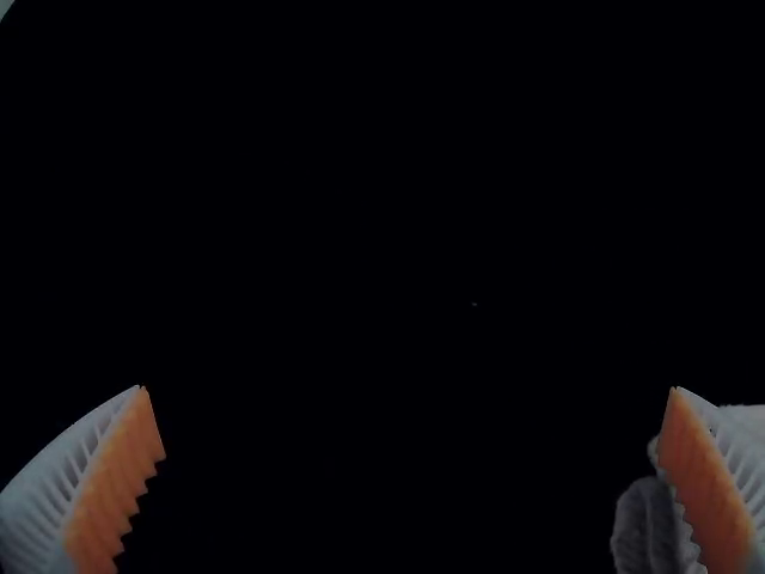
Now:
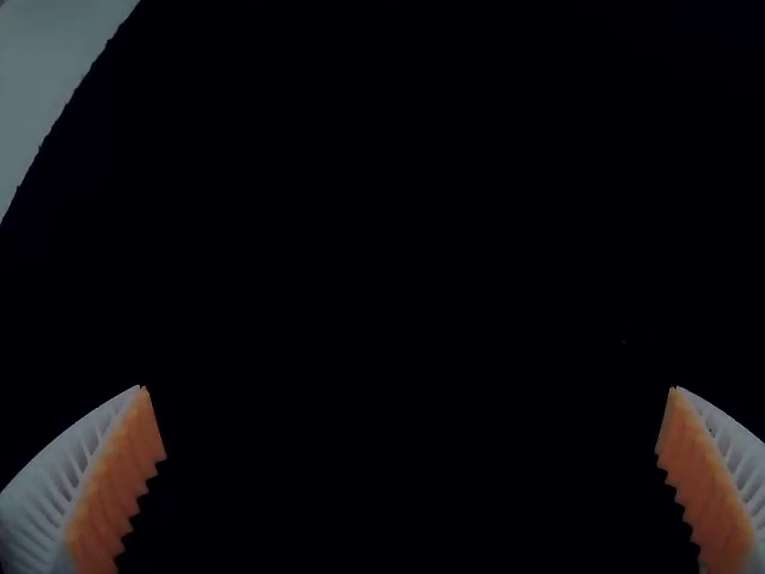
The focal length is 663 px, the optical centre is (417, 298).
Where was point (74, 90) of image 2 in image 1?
out of view
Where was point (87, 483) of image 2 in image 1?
on the gripper
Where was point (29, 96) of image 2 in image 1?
out of view
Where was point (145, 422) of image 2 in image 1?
on the gripper
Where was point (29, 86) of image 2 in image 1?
out of view
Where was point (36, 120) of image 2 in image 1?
out of view
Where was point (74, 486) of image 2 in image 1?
on the gripper
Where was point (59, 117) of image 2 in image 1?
out of view
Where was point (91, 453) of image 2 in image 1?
on the gripper
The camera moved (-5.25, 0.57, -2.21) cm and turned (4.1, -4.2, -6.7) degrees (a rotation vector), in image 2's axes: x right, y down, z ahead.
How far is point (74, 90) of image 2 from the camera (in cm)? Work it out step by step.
Match in image 1: out of view, so can't triangulate
Estimated depth ≈ 36.6 cm
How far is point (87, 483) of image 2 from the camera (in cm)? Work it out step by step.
Match in image 1: it moves with the camera, so can't triangulate
Estimated depth ≈ 9.5 cm
